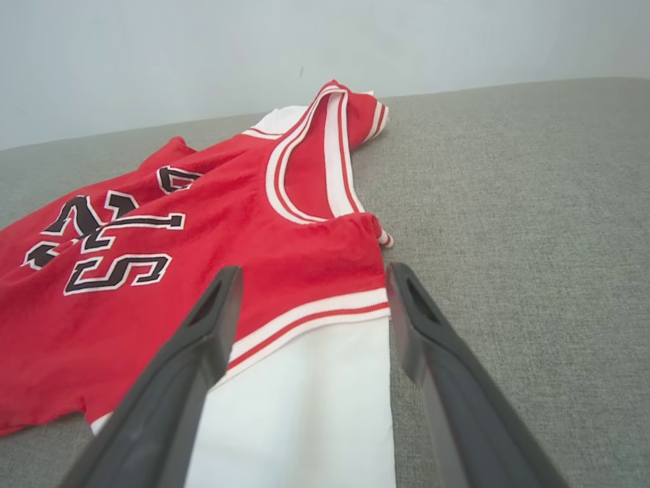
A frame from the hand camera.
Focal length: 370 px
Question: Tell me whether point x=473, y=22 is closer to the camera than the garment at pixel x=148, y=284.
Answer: no

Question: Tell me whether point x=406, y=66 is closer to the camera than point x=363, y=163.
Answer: no

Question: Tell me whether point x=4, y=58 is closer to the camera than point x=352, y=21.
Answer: no

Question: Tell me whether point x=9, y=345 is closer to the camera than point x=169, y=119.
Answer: yes

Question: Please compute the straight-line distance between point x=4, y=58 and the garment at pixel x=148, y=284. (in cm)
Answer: around 66.9 centimeters

